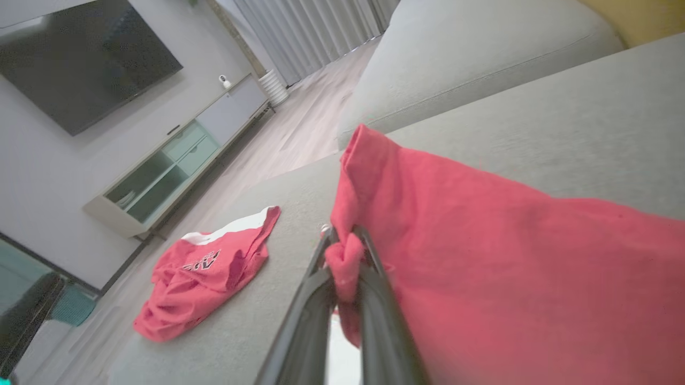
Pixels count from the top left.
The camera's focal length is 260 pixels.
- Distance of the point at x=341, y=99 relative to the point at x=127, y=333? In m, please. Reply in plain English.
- The segment joining the point at x=127, y=333 and the point at x=341, y=99 has a length of 2.01 m.
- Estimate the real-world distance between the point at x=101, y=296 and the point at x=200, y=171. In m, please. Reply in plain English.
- From the point at x=101, y=296 to the point at x=200, y=171 it is 1.15 m.
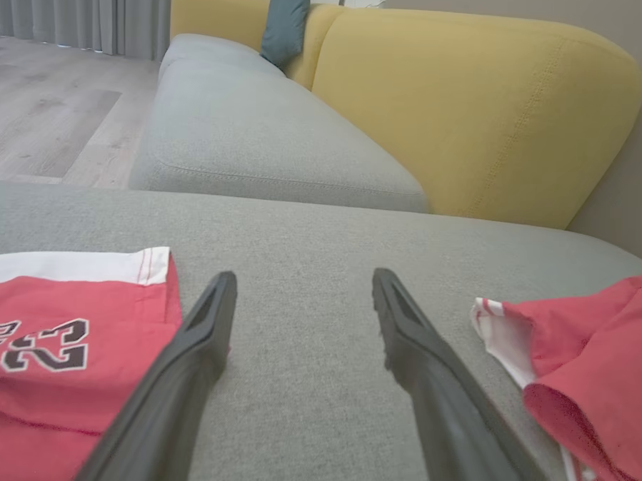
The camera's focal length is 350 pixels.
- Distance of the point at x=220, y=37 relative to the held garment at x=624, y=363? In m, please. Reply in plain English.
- The segment joining the held garment at x=624, y=363 and the point at x=220, y=37 has a length of 2.82 m.
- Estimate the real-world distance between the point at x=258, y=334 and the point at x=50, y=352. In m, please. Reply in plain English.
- From the point at x=258, y=334 to the point at x=50, y=352 it is 0.11 m.
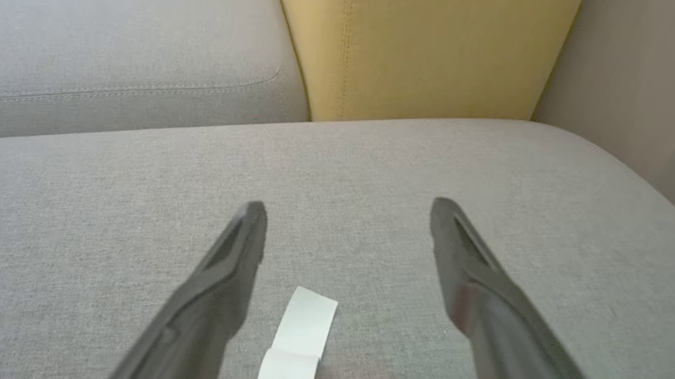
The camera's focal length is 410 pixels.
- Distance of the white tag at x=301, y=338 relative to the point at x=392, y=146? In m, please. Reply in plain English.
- The segment joining the point at x=392, y=146 and the white tag at x=301, y=338 has a length of 0.20 m.
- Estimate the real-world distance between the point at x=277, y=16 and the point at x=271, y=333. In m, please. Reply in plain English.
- From the point at x=277, y=16 to the point at x=271, y=333 it is 0.62 m.
